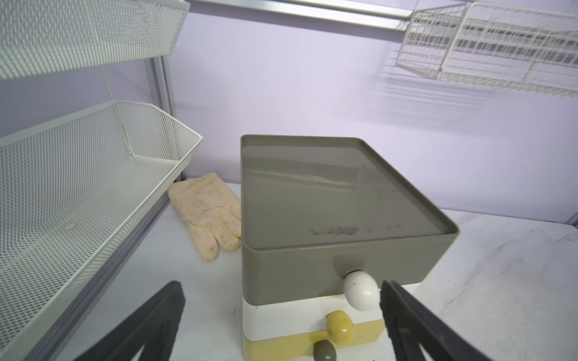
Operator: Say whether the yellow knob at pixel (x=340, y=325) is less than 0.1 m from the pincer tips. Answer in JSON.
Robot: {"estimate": false}
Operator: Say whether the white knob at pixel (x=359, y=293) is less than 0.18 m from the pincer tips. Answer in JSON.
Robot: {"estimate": true}
